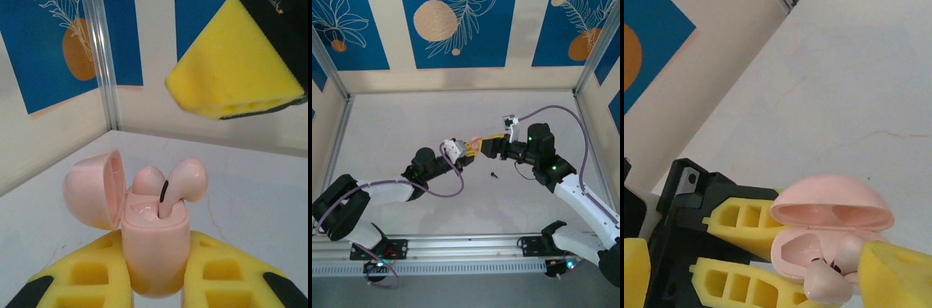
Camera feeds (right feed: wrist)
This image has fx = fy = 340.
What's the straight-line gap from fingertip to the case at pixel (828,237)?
Approximately 0.049m.
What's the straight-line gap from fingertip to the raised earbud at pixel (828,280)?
Approximately 0.040m.
